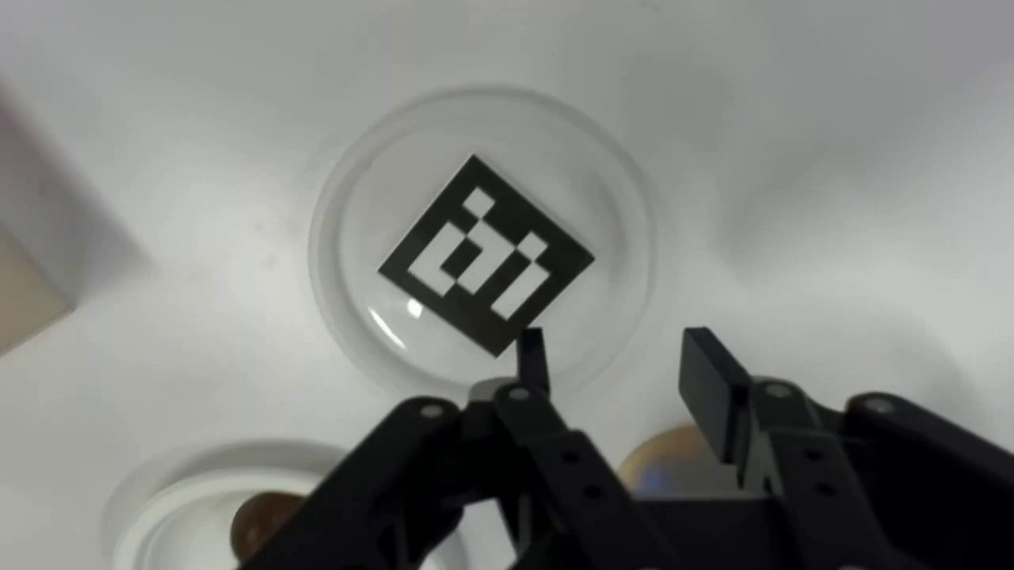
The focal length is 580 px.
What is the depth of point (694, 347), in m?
0.156
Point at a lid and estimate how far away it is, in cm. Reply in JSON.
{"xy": [484, 234], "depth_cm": 20.7}
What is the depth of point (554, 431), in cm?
10.7
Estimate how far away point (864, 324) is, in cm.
21.8
